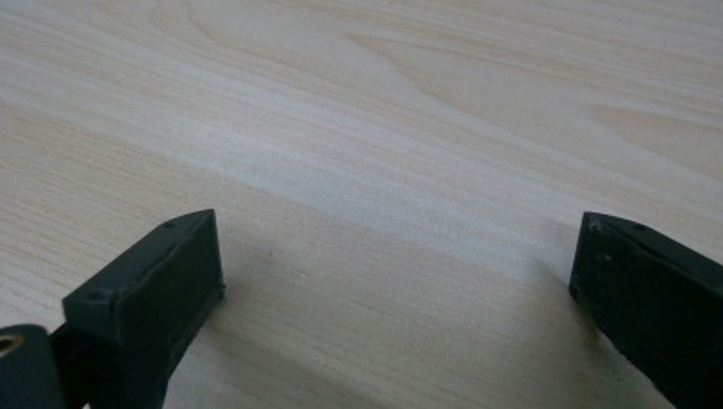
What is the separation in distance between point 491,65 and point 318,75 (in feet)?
0.200

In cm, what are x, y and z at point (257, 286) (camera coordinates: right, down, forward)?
(-2.7, 2.1, 10.0)

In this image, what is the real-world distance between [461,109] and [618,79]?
5.8cm

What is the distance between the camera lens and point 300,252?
0.104 m

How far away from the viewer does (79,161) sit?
0.387ft

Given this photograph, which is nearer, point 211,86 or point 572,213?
point 572,213

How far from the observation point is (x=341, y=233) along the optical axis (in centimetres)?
10.7

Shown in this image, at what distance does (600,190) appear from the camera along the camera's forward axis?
113 mm

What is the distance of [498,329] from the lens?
0.313 feet

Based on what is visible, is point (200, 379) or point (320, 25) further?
point (320, 25)

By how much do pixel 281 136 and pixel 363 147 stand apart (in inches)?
1.03

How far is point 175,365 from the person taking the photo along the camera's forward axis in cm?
6.8

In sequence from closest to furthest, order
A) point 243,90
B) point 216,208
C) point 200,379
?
point 200,379 → point 216,208 → point 243,90

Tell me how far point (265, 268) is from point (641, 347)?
3.27 inches

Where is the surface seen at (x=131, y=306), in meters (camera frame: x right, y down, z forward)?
(-0.033, 0.015, 0.056)

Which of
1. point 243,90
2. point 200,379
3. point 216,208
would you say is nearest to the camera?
point 200,379

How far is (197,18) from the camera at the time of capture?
0.148 m

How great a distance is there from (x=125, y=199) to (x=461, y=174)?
9.9 cm

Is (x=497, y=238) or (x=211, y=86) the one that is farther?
(x=211, y=86)

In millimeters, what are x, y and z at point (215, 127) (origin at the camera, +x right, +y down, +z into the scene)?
(-47, -25, 124)

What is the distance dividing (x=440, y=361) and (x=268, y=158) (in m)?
0.074

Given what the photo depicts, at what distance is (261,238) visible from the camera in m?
0.106

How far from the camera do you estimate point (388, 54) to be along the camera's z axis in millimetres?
139
